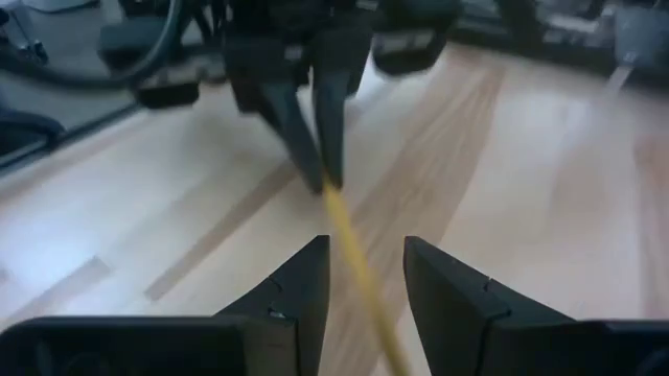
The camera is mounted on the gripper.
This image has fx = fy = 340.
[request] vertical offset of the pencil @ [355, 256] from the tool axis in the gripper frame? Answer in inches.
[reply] Down 1.2 inches
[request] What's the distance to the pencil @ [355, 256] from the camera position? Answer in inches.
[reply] About 6.4 inches
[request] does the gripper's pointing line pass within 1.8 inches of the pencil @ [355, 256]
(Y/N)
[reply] Y
